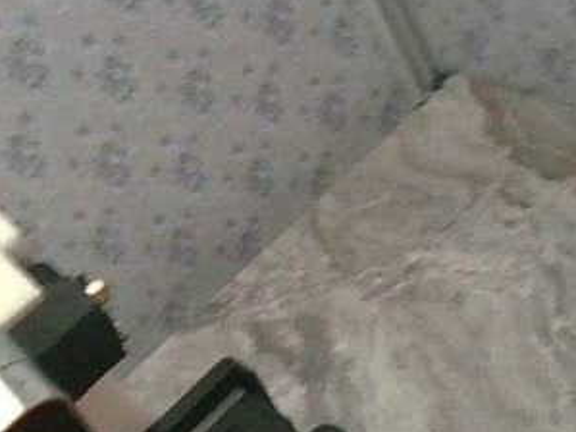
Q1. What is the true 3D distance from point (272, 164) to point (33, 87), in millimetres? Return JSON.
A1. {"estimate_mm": 279}

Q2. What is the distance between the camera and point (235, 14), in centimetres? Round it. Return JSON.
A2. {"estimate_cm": 77}

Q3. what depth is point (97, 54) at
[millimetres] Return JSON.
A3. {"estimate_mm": 716}

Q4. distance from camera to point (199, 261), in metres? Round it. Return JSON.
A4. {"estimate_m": 0.85}

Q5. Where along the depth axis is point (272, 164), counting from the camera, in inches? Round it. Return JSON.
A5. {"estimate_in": 34}

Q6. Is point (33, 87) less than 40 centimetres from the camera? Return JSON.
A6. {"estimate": false}

